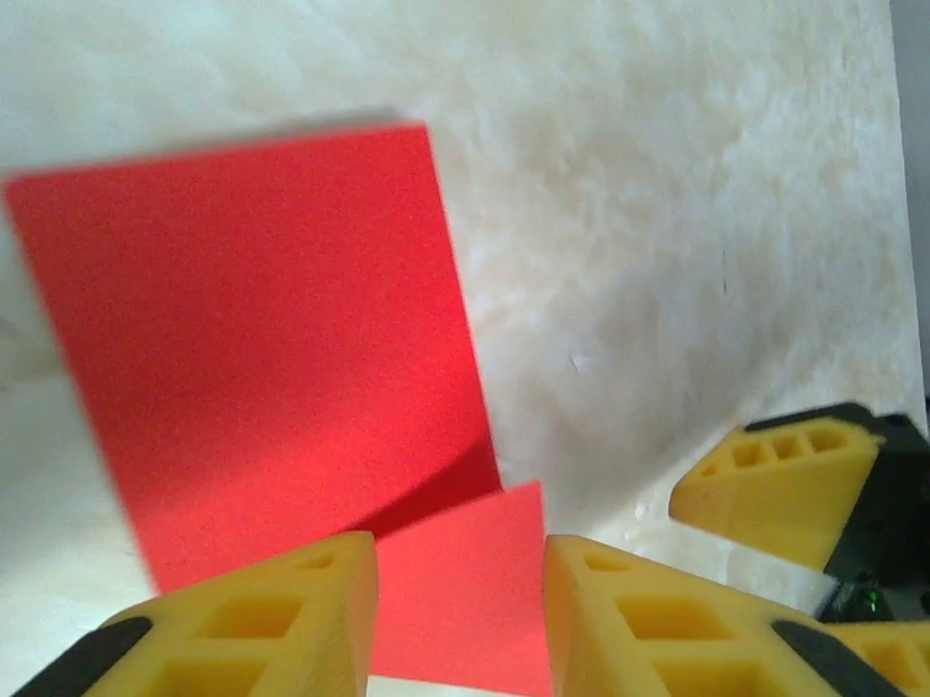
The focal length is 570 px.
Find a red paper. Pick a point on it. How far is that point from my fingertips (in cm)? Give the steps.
Where the fingertips would meet: pixel (460, 561), depth ≈ 9.4 cm
Red paper: pixel (256, 308), depth ≈ 13.7 cm
Ahead = object depth − fingertip depth = 13.7 − 9.4 = 4.3 cm
Right of the fingertips ≈ -4.9 cm
Down from the fingertips ≈ -4.5 cm
Distance = √(ahead² + right² + down²) = √(4.3² + (-4.9)² + (-4.5)²) = 7.9 cm
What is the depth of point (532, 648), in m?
0.189
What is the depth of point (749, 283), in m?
0.296
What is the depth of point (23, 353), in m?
0.110
